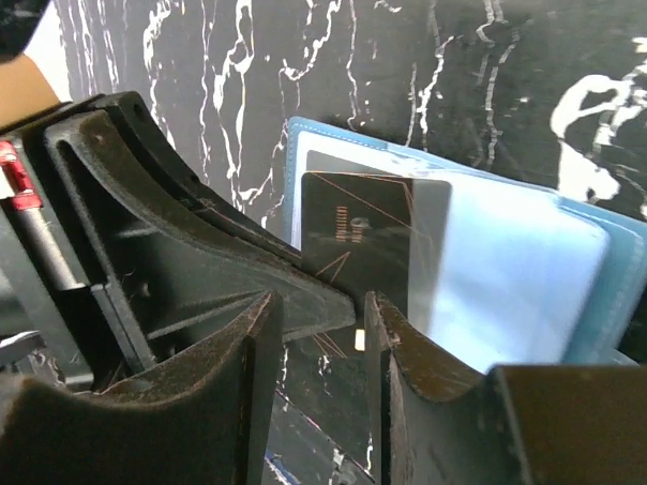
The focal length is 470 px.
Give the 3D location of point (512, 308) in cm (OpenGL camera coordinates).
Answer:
(6.5, -2.3, -15.6)

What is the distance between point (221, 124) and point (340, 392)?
0.18 m

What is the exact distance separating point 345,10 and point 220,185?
153 mm

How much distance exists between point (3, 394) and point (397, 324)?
0.280ft

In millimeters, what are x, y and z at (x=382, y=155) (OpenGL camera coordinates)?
(24, 35, -186)

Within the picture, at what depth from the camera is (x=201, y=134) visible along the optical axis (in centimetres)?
31.7

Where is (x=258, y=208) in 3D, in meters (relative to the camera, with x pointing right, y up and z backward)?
(-0.039, 0.021, -0.282)

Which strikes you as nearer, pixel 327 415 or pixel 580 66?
pixel 580 66

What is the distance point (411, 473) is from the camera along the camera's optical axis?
6.4cm

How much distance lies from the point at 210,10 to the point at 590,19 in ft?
0.71

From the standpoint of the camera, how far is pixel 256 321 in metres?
0.12

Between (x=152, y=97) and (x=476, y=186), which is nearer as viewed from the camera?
(x=476, y=186)

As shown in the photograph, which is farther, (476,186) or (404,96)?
(404,96)

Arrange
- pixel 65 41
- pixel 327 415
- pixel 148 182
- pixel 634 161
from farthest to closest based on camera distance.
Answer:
pixel 65 41 → pixel 327 415 → pixel 148 182 → pixel 634 161

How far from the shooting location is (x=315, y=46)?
213mm

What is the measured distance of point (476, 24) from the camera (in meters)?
0.15

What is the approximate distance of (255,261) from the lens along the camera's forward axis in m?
0.17

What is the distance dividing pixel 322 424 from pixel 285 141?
16.8cm

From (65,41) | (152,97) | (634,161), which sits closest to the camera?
(634,161)

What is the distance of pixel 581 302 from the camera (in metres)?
0.14

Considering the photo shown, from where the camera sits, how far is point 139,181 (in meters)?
0.15

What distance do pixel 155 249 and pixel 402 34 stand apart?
0.12 metres

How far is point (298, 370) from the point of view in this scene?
0.29 meters
